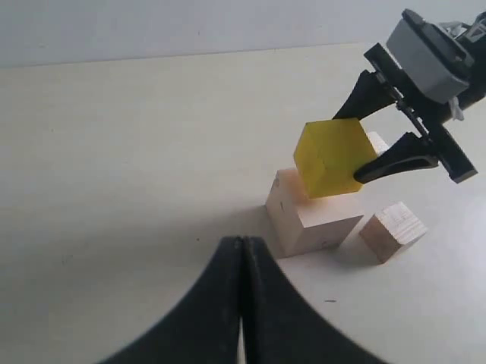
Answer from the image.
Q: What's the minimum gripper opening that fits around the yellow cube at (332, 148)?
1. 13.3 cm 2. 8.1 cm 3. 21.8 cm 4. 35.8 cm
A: 2
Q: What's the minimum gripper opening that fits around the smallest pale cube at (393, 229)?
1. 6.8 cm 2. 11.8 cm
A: 1
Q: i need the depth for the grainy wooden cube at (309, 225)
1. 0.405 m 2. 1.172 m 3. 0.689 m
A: 1
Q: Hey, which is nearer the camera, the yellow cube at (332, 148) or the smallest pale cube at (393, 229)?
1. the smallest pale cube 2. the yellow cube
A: 2
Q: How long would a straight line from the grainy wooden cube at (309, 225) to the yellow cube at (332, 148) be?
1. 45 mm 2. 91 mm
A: 2
